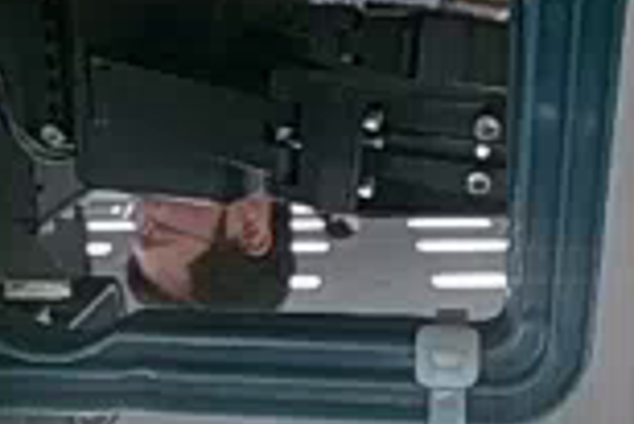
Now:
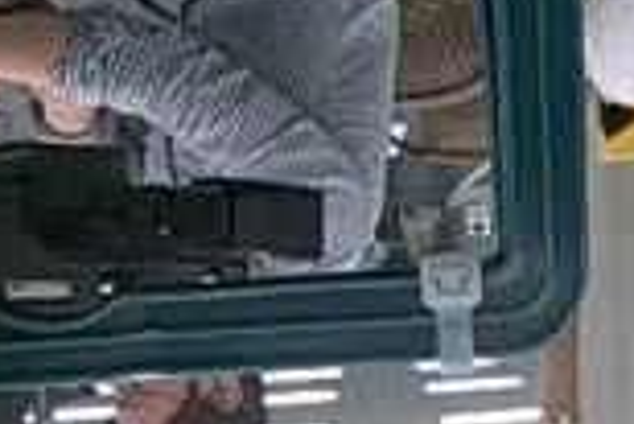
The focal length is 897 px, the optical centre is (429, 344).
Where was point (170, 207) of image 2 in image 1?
[349, 35]
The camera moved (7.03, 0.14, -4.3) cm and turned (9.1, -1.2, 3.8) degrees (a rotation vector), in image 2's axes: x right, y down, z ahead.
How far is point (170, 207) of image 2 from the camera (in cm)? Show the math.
Same point in image 1: (349, 35)
Lens distortion: small
With the camera's turn undone = (349, 35) rotated by (-9.1, 1.2, -3.8) degrees = (356, 193)
Shift in x = 356 - 170 = 186 px
Pixels from centre = 356 - 429 = -73 px
Depth = (focal length * move right - pixels from centre * move ahead) / shift = (897 * 7.03 - (-73) * (-4.3)) / 186 = (6305.91 - 313.9) / 186 = 5992.01 / 186 = 32.2 cm
